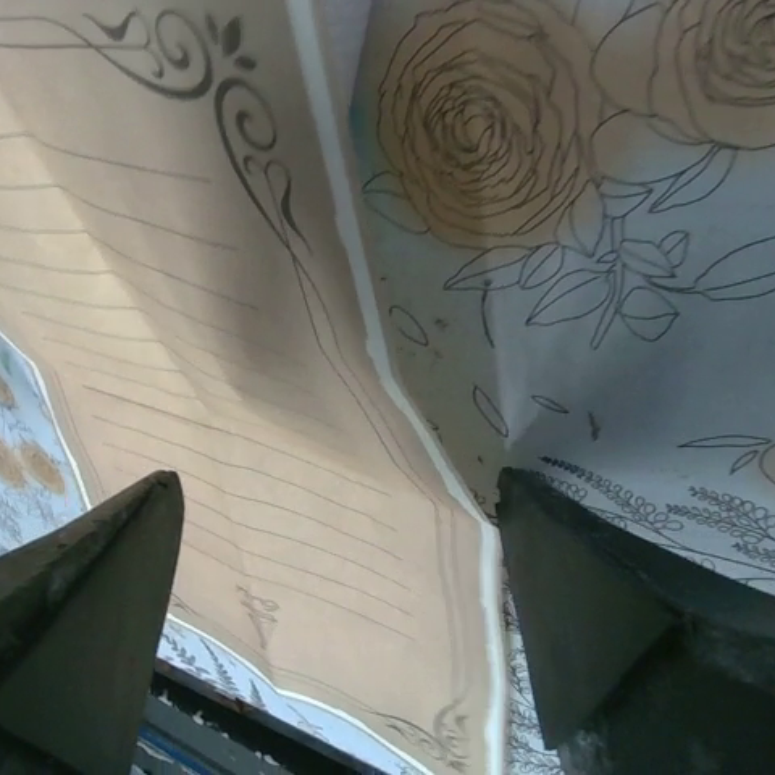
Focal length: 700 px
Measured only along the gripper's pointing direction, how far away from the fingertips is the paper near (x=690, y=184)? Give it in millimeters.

8 millimeters.

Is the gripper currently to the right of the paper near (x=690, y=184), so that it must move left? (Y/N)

N.

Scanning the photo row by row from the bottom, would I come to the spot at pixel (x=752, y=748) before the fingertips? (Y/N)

Y.

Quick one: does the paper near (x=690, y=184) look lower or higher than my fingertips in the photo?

Higher.

